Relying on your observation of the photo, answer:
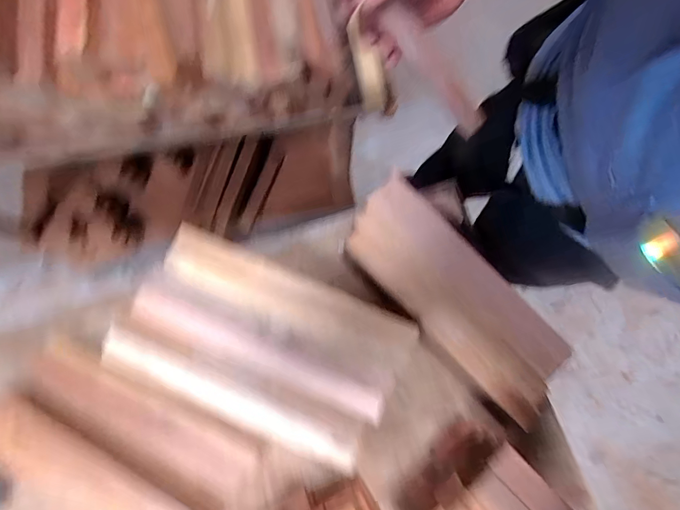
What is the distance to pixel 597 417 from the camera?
4.035ft

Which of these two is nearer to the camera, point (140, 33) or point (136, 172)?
point (140, 33)

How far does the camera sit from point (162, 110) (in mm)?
541

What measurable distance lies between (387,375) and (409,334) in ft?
0.182

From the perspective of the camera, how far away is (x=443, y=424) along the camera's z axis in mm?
530

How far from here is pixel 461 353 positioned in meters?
0.494

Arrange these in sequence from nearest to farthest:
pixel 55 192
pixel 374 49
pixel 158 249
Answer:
pixel 374 49, pixel 55 192, pixel 158 249

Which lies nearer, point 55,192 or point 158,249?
point 55,192

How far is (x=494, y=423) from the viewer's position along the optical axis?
1.776ft

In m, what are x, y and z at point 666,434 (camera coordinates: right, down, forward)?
(1.020, 0.560, 1.203)

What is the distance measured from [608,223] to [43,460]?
2.312ft

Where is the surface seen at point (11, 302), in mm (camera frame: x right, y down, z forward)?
(-1052, 153, 1235)

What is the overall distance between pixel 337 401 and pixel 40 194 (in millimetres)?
989

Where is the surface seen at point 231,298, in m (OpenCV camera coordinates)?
(-0.133, 0.053, 0.472)

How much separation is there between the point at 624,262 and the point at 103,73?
578 millimetres

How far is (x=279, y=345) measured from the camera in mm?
462

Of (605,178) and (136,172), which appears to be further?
(136,172)

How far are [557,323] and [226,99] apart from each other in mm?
1206

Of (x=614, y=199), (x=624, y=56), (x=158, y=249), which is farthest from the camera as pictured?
(x=158, y=249)

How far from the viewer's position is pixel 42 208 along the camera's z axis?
1009mm

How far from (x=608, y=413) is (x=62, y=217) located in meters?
1.723

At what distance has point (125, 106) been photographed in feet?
1.713

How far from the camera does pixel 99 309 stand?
1.860 ft
